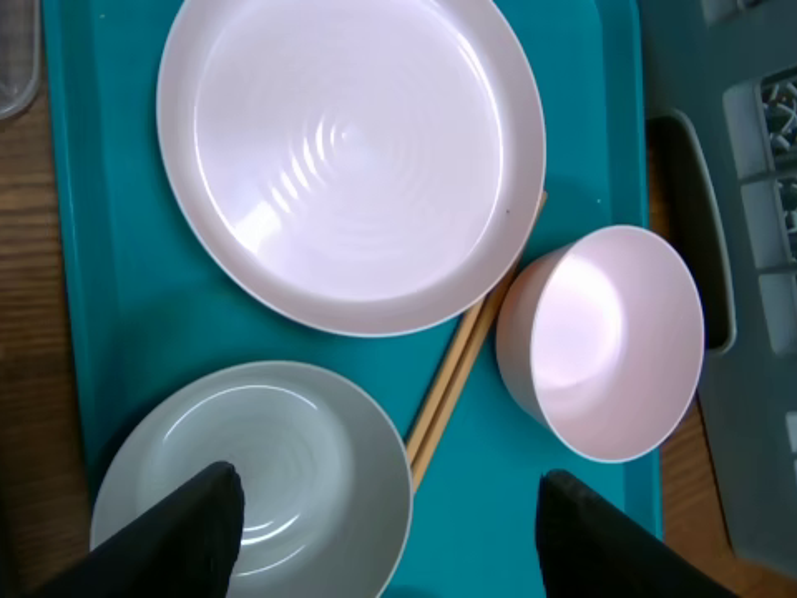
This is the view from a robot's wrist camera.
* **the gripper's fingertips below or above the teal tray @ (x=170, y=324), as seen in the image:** below
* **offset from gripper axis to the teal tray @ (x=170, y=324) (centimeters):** left 9.4 / down 3.8
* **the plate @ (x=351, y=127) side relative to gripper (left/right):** left
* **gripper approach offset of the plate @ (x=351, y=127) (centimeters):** 19.5
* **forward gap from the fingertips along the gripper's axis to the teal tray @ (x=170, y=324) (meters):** 0.130
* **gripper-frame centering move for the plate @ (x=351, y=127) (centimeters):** left 1.9 / up 3.4
